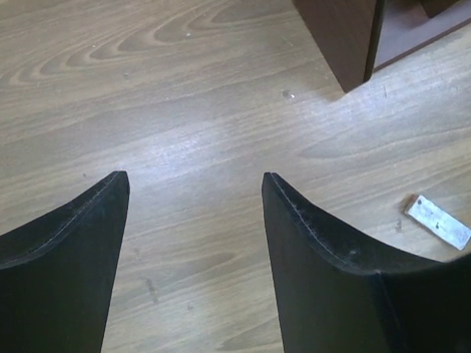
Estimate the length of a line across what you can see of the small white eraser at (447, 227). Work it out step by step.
Physical size ~ 5.6 cm
Edge pixels: (412, 203), (467, 242)
Size in pixels = sqrt((467 - 412)**2 + (242 - 203)**2) = 67 px
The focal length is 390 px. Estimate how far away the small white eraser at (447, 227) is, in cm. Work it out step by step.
Distance from the camera = focal length * physical size / size in pixels = 390 * 5.6 / 67 = 32.6 cm
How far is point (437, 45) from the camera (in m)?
0.368
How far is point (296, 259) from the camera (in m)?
0.090
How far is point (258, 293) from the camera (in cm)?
34.1
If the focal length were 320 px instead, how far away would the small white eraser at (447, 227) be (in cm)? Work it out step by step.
Distance from the camera = focal length * physical size / size in pixels = 320 * 5.6 / 67 = 26.7 cm
